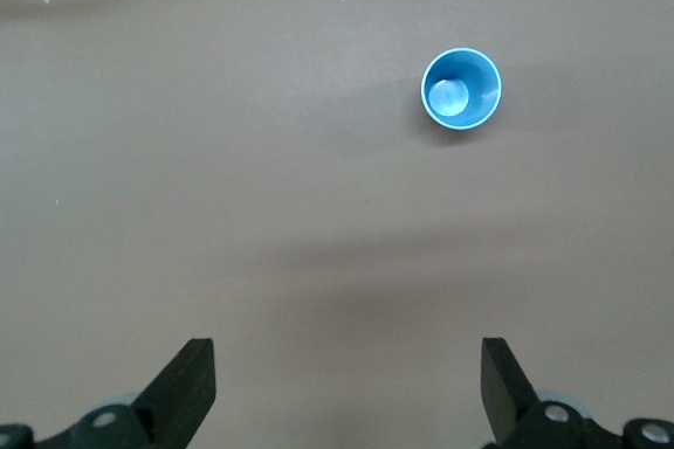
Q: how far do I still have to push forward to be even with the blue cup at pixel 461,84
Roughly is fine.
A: 0.38 metres forward.
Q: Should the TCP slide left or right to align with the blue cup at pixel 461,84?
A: My answer: right.
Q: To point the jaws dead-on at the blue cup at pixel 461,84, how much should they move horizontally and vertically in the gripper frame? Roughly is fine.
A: You'd move 0.11 metres right and 0.14 metres up.
